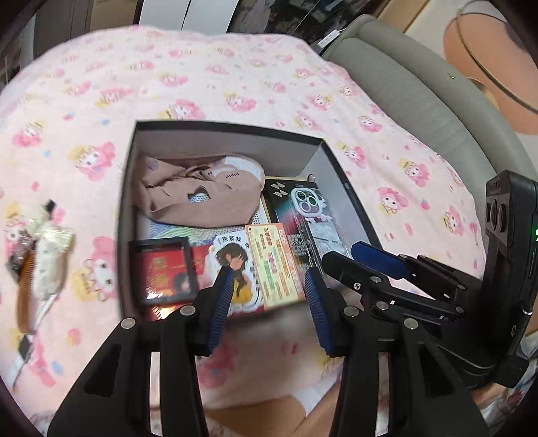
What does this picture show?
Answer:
A black robotic gripper is over an open dark box holding folded cloth and colourful printed items, on a pink cartoon-print bedspread.
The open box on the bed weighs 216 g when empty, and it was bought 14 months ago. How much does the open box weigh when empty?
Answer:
The open box weighs 216 g when empty.
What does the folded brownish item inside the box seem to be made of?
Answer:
Soft fabric
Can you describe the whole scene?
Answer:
An open dark-sided box sits on a pale pink bedspread covered in cartoon characters, with a folded brownish cloth and several printed items inside it. Black gripper parts reach in from the bottom and right, and some small objects lie on the bedspread at the left. A greyish-green padded shape runs along the upper right.
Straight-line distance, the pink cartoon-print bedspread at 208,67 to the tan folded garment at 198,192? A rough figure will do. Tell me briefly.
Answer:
Around 525 mm.
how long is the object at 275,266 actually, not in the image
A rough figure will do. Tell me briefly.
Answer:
Maybe 104 mm.
